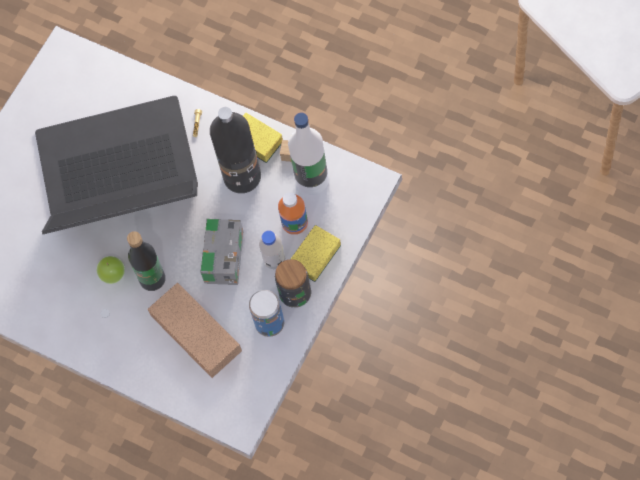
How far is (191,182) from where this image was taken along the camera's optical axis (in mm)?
3667

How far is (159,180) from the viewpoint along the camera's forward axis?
371.2 cm

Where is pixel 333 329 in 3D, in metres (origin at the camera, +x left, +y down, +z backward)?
(-0.038, 0.249, -4.507)

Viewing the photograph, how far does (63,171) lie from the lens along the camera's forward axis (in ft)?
12.265

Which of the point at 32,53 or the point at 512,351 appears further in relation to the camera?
the point at 32,53

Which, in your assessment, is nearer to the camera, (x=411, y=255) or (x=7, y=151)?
(x=7, y=151)

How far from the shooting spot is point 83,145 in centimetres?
376.2

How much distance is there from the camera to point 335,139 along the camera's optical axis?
4.740 m

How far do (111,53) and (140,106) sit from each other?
172mm

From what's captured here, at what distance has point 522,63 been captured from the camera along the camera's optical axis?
15.250ft

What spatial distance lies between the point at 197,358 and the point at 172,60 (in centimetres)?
161.0

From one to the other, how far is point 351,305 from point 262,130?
37.38 inches

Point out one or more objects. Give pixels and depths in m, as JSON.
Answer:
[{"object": "bottle", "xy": [292, 213], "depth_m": 3.557}, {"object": "jar", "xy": [293, 283], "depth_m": 3.471}]

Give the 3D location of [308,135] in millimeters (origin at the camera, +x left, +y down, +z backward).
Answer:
(25, -224, -3469)

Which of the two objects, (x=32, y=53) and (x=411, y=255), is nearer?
(x=411, y=255)

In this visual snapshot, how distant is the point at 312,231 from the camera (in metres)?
3.612

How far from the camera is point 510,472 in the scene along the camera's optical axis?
4310 millimetres

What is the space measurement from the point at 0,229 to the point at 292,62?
141.1 cm
